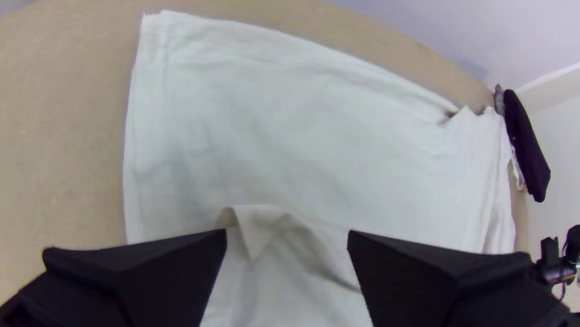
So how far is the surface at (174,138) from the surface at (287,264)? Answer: 107 millimeters.
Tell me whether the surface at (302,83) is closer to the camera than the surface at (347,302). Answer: No.
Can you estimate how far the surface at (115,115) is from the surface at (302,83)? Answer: 140 millimeters.
